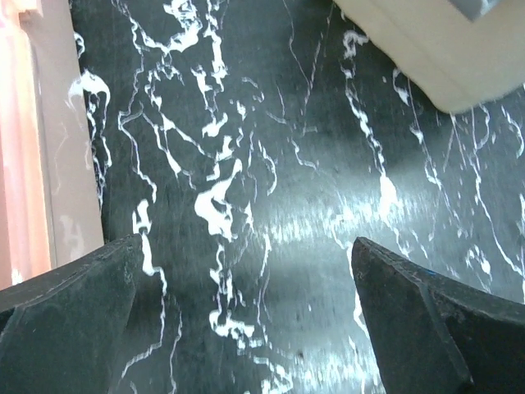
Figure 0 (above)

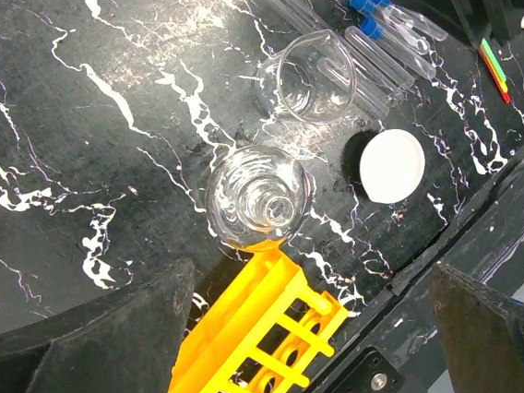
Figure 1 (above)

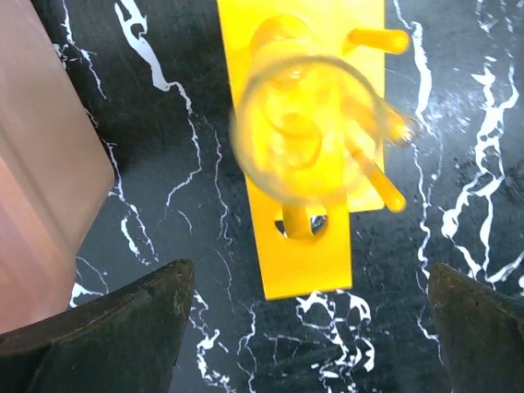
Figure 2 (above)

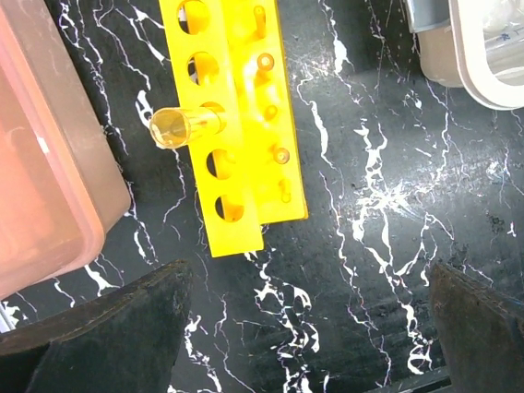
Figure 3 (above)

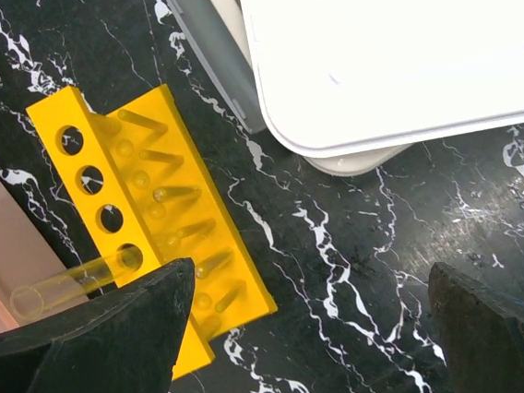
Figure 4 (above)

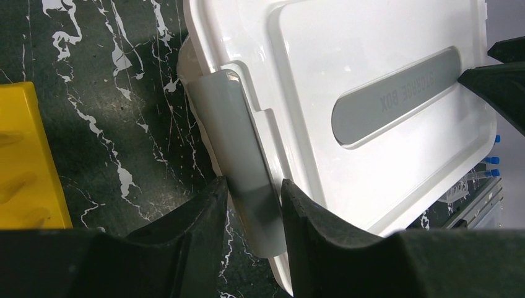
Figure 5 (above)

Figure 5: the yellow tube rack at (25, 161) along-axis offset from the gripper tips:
40 mm.
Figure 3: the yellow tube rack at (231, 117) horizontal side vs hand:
Left.
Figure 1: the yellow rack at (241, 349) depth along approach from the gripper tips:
27 mm.
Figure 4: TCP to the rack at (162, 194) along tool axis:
121 mm.
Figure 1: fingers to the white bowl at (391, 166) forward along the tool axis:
182 mm.
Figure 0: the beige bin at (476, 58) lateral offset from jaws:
Right 132 mm.
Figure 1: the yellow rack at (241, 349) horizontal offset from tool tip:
Left 49 mm.
